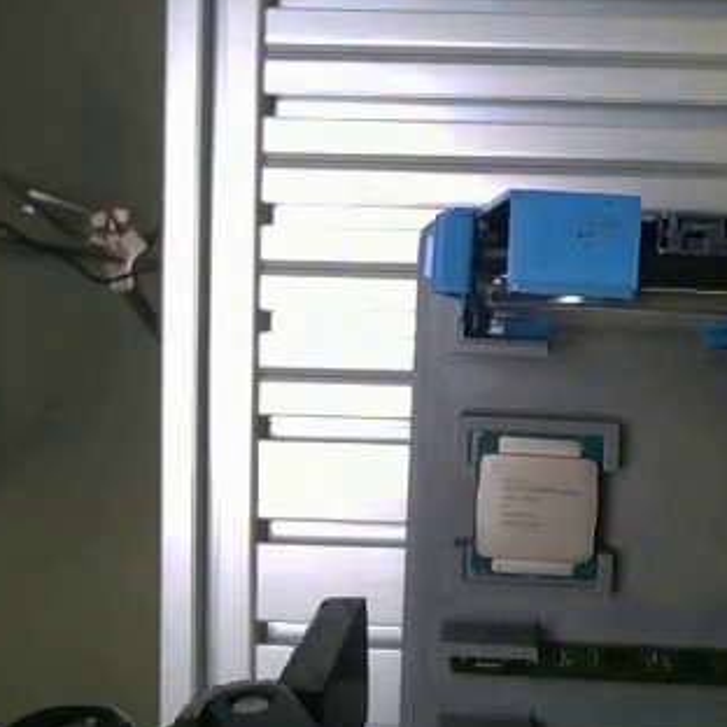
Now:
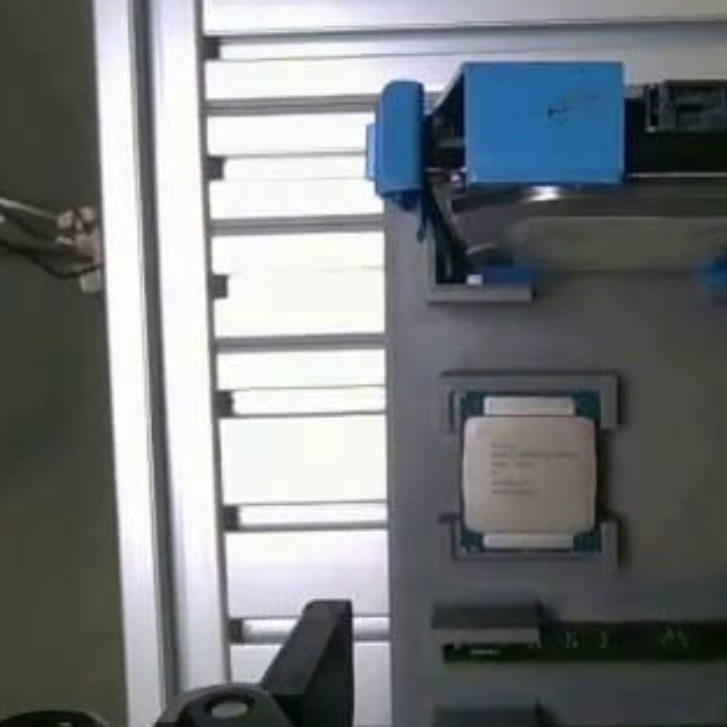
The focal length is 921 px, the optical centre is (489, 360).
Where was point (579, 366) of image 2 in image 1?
[586, 414]
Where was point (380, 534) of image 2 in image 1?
[400, 552]
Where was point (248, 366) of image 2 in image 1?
[287, 394]
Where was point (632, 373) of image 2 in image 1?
[633, 423]
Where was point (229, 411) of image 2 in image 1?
[267, 433]
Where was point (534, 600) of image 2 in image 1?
[534, 620]
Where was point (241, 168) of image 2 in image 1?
[290, 215]
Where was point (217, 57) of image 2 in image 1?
[275, 113]
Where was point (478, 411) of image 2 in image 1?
[494, 448]
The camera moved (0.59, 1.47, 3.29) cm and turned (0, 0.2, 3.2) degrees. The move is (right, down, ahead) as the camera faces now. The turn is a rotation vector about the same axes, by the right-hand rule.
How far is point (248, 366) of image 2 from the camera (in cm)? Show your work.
Match in image 1: (287, 394)
Lens distortion: small
Without the rotation = (287, 394) rotated by (0, -0.2, -3.2) degrees = (286, 405)
Parallax in y = 405 − 366 = 39 px
Pixels from centre = 405 − 360 = 45 px
Depth = (focal length × move down − pixels from centre × move ahead) ÷ parallax = (921 × 1.47 − 45 × 3.29) ÷ 39 = (1353.87 − 148.05) ÷ 39 = 1205.82 ÷ 39 = 30.9 cm
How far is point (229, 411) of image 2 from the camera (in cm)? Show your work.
Match in image 1: (267, 433)
Lens distortion: small
Without the rotation = (267, 433) rotated by (0, -0.2, -3.2) degrees = (268, 445)
Parallax in x = 268 − 229 = 39 px
Pixels from centre = 268 − 489 = -221 px
Depth = (focal length × move right − pixels from centre × move ahead) ÷ parallax = (921 × 0.59 − (-221) × 3.29) ÷ 39 = (543.39 − (-727.09)) ÷ 39 = 1270.48 ÷ 39 = 32.6 cm
